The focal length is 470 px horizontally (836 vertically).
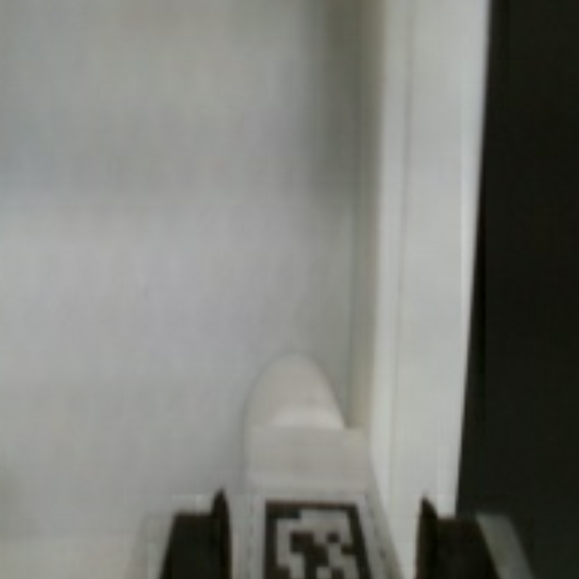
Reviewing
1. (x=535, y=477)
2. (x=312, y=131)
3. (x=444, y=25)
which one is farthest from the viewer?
(x=535, y=477)

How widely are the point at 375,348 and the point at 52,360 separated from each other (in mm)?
99

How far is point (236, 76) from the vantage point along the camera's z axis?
0.144 m

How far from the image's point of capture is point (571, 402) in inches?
6.76

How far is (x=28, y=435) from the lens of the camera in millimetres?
152

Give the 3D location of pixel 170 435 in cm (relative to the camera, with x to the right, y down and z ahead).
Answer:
(-3.9, 2.7, 15.7)

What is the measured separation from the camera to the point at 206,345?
0.506ft

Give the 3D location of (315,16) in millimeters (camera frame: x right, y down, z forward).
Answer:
(8, -46, 144)

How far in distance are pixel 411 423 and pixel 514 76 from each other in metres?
0.073

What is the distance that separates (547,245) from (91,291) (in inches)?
5.90

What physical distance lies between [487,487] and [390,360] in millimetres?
65

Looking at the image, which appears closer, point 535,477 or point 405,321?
point 405,321

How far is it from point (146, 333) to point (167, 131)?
3.6 centimetres

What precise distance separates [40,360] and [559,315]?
0.173 m

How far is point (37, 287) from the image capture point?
146 millimetres

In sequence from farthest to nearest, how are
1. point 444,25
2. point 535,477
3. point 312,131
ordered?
point 535,477 > point 312,131 > point 444,25

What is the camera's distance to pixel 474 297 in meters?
0.162

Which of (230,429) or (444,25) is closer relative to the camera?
(444,25)

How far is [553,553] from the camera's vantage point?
0.179m

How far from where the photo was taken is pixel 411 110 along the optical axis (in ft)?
0.407

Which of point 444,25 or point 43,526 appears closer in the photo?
point 444,25

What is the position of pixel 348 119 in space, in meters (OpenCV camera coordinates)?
(0.018, -0.030, 0.149)

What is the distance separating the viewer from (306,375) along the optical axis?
0.496 feet
